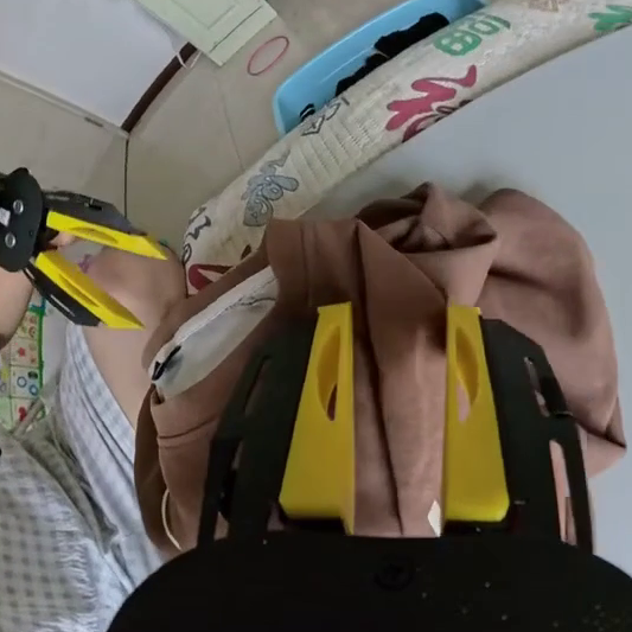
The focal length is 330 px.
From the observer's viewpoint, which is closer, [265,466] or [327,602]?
[327,602]

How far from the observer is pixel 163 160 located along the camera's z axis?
6.008ft

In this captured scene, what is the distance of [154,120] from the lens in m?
2.10

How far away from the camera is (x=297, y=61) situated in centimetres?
131.1

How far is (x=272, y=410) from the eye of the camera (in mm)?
84

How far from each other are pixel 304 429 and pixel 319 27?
1850mm

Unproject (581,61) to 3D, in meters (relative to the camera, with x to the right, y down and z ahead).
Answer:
(0.230, -0.245, 0.186)

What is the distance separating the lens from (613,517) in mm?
141

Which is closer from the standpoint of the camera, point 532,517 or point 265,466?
point 532,517

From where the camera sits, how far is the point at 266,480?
0.225 feet

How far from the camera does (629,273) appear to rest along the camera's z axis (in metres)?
0.16

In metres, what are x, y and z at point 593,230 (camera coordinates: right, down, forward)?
(0.193, -0.063, 0.176)

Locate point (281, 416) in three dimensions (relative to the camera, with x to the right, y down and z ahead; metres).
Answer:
(-0.009, 0.025, 0.082)

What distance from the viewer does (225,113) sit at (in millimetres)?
1548

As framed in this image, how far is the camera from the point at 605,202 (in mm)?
172

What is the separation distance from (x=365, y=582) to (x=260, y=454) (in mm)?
38

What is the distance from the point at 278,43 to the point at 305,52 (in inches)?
11.91

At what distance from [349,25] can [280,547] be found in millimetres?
1730

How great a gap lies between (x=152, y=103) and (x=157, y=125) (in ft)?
1.44

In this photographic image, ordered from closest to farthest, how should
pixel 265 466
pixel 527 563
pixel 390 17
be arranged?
pixel 527 563 → pixel 265 466 → pixel 390 17

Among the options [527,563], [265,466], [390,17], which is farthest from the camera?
[390,17]

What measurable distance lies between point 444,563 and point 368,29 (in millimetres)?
1028
